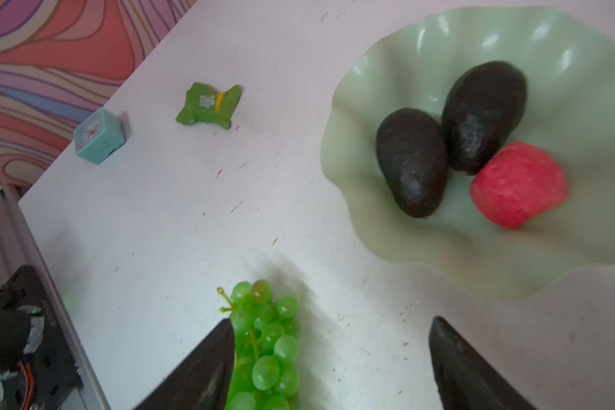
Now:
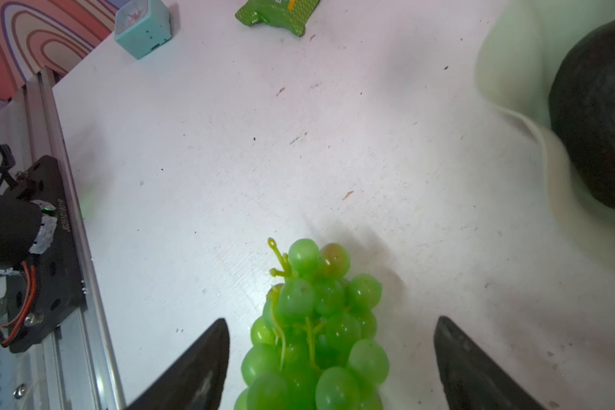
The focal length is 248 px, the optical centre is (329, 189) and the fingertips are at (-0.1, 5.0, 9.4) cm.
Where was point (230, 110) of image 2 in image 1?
[182, 195]
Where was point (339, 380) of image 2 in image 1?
[265, 363]
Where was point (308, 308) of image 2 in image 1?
[246, 327]
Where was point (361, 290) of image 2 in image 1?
[284, 306]
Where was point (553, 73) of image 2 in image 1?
[375, 140]
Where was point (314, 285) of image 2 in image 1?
[250, 310]
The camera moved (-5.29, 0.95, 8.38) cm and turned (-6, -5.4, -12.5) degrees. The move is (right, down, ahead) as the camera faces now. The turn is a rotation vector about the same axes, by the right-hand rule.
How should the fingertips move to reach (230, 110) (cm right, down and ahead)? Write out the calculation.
In image 1: (182, 195)
Lens distortion: small, but non-square pixels can throw off triangulation
Depth by eye: about 24.9 cm
Right of the camera: about -9.9 cm
Down from the camera: about -7.4 cm
From the fingertips = (right, down, depth) - fingertips = (-9.9, -7.4, 24.9) - (-0.1, 5.0, 9.4) = (-9.8, -12.4, 15.5) cm
Between the fingers? no
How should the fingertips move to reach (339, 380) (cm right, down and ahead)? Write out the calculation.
In image 1: (265, 363)
Lens distortion: small
Without the rotation = (265, 363) rotated by (6, 5.4, 12.5) degrees = (262, 310)
Shift in x = 262 - 339 = -77 px
Pixels from centre = 262 - 329 = -67 px
Depth = (focal length * move right - pixels from centre * move ahead) / shift = (248 * (-5.29) - (-67) * 8.38) / (-77) = (-1311.92 - (-561.46)) / (-77) = -750.46 / (-77) = 9.7 cm
Right of the camera: about 0.4 cm
Down from the camera: about 7.0 cm
From the fingertips = (right, down, depth) - fingertips = (0.4, 7.0, 9.7) - (-0.1, 5.0, 9.4) = (0.5, 2.0, 0.3) cm
Between the fingers? no
